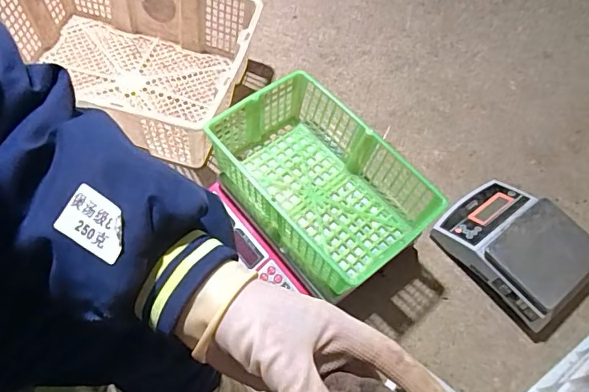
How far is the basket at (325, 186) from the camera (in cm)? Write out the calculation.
Endpoints: (248, 95), (389, 263)
Physical size ≈ 35.2 cm
Size in the image = √((389 − 248)² + (263 − 95)²) = 219 px
Focal length ≈ 480 px
Depth = focal length × physical size / size in the image = 480 × 35.2 / 219 = 77.2 cm
